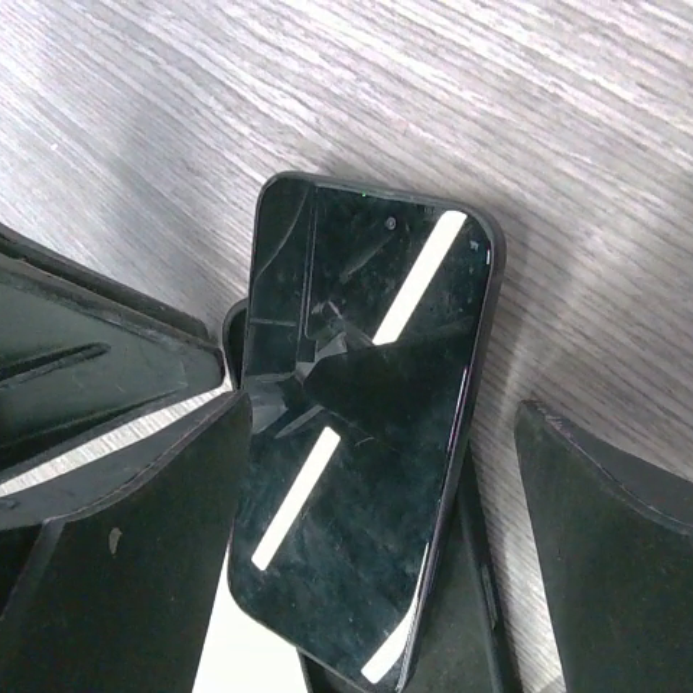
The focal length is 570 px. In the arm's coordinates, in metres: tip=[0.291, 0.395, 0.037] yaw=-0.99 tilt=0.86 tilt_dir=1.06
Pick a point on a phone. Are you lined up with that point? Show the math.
Phone: at (374, 282)
Where the gripper would land if lowered straight down: (379, 414)
Offset right in the image ~ -0.001 m
Offset up in the image ~ 0.034 m
Image right, in the arm's axes = (cos(yaw), sin(yaw)) = (cos(-0.99), sin(-0.99)) = (0.549, -0.836)
Image up, in the arm's axes = (-sin(yaw), cos(yaw)) = (0.836, 0.549)
Move = offset right * image right + offset up * image up = -0.001 * (0.549, -0.836) + 0.034 * (0.836, 0.549) = (0.028, 0.020) m
Goal = tip + move = (0.291, 0.395) + (0.028, 0.020) = (0.319, 0.415) m
Distance to move = sqrt(0.028**2 + 0.020**2) = 0.034 m
Lined up (within 0.02 m)? 0.034 >= 0.02, so no
